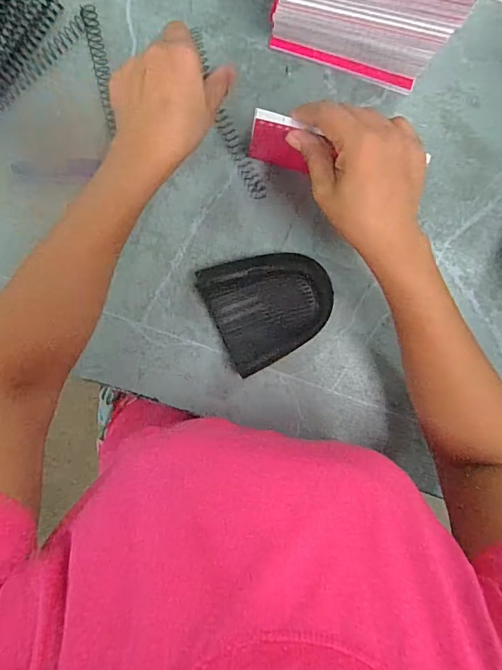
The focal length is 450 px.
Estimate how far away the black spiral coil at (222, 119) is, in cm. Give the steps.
Opposite edges: (191, 30), (264, 196)
True span: about 15.9 cm
Span in pixels = sqrt((264 - 191)^2 + (196 - 30)^2) = 181 px
Depth = focal length * true span / span in pixels = 450 * 15.9 / 181 = 39.5 cm
